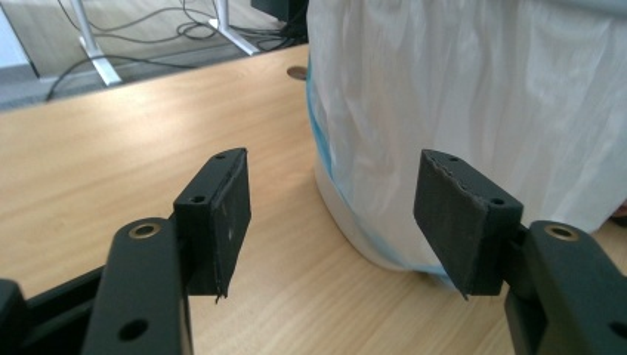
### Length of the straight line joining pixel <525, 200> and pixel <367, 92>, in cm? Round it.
11 centimeters

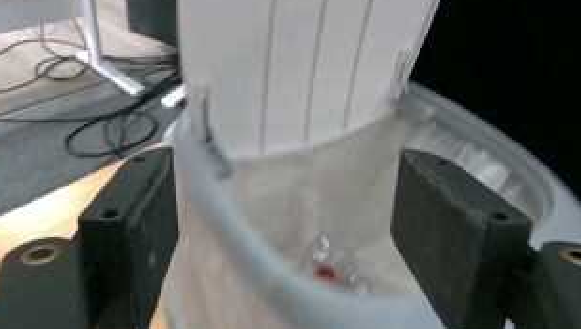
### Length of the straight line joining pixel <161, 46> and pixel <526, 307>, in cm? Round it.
237 centimeters

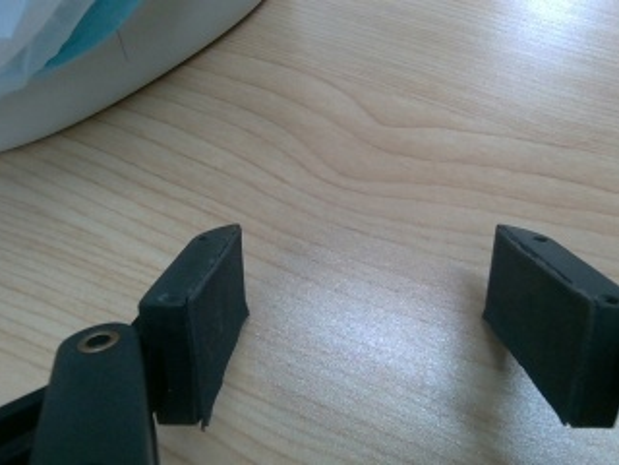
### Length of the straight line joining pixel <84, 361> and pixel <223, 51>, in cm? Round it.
13 centimeters

